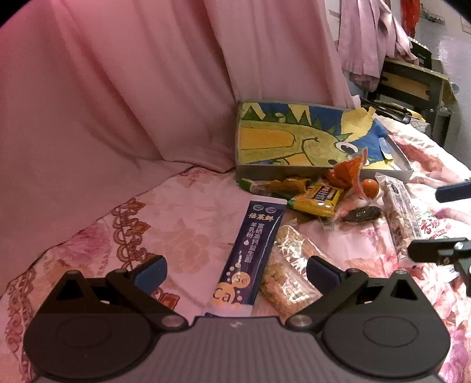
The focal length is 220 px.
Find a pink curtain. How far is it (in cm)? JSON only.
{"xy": [132, 103], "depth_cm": 30.0}
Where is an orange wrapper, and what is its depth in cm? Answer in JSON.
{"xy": [351, 173], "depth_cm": 27.9}
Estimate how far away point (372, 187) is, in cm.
29.7
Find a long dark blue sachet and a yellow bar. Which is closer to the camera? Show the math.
Long dark blue sachet: pixel (253, 247), depth ≈ 21.1 cm
Yellow bar: pixel (316, 197), depth ≈ 26.4 cm
Compare the depths: 21.1 < 26.4
Closer: long dark blue sachet
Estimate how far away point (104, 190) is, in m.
0.297
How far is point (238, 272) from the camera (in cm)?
19.1
